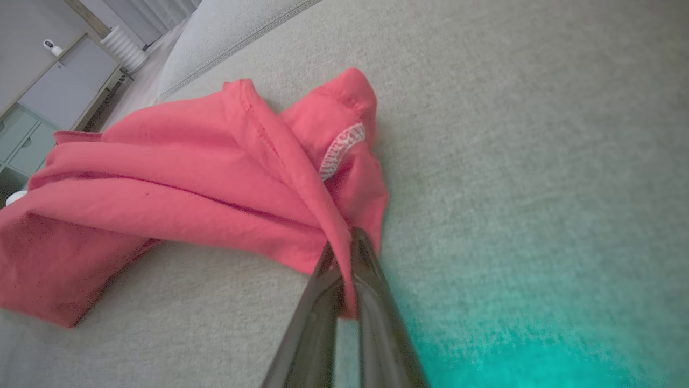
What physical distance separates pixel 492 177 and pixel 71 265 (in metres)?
0.212

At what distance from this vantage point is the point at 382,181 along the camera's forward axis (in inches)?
4.10

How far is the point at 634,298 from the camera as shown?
62mm

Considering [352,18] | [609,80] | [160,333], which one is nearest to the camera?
[609,80]

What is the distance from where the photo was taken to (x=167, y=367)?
0.116 meters

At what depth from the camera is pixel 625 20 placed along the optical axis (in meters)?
0.096

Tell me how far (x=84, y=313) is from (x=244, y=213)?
14.5cm

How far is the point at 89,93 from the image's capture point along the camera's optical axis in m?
2.085

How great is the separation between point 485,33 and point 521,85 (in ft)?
0.138

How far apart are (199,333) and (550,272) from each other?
0.134 metres

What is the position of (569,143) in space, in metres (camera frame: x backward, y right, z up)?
(-0.085, 0.074, 0.024)

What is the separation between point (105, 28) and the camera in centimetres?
245.2

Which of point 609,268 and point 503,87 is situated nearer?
point 609,268

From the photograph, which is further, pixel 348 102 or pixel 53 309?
pixel 53 309

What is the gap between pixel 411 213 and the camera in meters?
0.098

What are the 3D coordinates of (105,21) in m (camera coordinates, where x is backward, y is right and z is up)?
(-2.605, -2.515, 2.047)

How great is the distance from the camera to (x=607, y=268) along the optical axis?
0.067m

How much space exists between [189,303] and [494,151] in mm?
147

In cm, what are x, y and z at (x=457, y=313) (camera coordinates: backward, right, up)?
(-7.8, 3.3, -2.9)

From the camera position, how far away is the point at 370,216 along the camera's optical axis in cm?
10.2

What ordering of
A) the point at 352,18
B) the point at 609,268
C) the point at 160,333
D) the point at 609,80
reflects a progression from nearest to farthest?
the point at 609,268 → the point at 609,80 → the point at 160,333 → the point at 352,18

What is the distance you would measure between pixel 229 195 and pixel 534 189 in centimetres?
11.7

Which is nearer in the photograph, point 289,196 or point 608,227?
point 608,227
